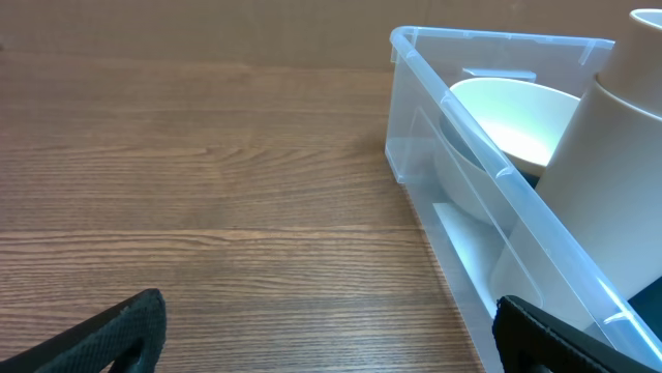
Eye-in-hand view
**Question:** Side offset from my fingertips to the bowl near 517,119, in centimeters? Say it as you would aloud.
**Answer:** right: twenty centimetres

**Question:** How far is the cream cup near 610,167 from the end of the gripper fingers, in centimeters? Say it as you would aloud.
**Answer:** sixteen centimetres

